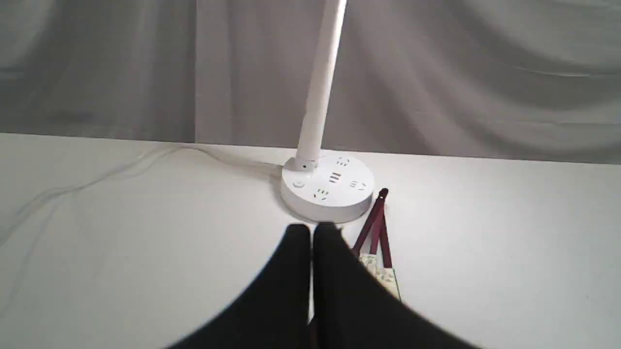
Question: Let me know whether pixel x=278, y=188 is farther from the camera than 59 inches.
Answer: No

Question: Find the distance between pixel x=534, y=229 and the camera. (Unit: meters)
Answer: Somewhere near 0.66 meters.

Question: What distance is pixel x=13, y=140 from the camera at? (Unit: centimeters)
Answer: Roughly 72 centimeters from the viewpoint.

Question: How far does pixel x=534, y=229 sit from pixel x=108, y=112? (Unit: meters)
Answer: They're about 1.32 meters apart.

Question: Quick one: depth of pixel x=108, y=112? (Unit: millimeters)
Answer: 1475 millimeters.

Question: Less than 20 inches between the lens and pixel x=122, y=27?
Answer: No

